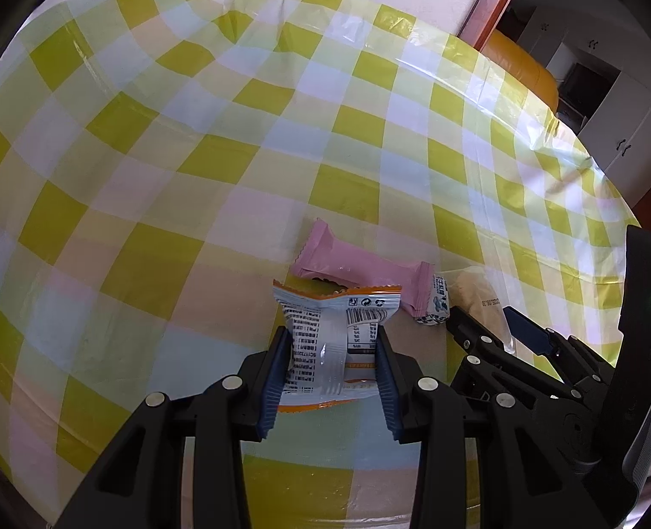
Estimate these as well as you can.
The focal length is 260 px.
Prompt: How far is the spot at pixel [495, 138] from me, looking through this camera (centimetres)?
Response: 31.3 centimetres

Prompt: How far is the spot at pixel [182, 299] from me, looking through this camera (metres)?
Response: 0.133 metres

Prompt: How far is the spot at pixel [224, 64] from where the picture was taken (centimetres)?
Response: 23.0 centimetres

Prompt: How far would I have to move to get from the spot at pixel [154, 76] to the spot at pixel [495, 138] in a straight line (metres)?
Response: 0.463 metres

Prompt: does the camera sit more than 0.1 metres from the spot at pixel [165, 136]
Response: yes

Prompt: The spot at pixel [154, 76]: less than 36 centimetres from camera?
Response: yes

